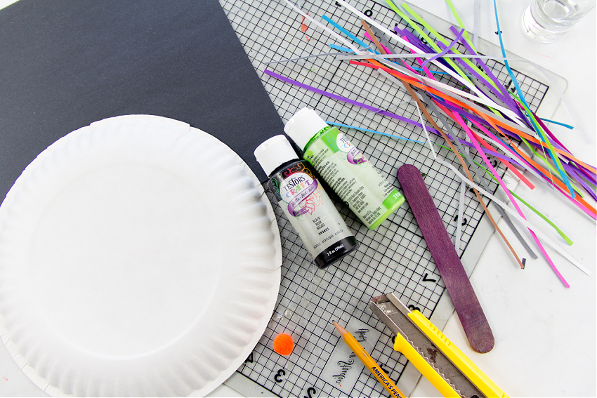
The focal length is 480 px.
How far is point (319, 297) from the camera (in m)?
0.382
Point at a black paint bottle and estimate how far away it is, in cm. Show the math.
Position in the image: (305, 203)
Edge pixels: (265, 141), (340, 257)
Size in pixels = √((340 - 265)² + (257 - 141)²) = 138 px
Actual size ≈ 10.1 cm
Distance = focal length · actual size / size in pixels = 480 · 10.1 / 138 = 35.1 cm
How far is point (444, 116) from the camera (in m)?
0.399
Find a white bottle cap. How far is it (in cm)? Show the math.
Position in the image: (304, 126)
Edge pixels: (291, 137), (317, 114)
Size in pixels = √((317 - 291)² + (137 - 114)²) = 35 px
Actual size ≈ 2.6 cm
Distance = focal length · actual size / size in pixels = 480 · 2.6 / 35 = 35.7 cm
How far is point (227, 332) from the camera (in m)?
0.351
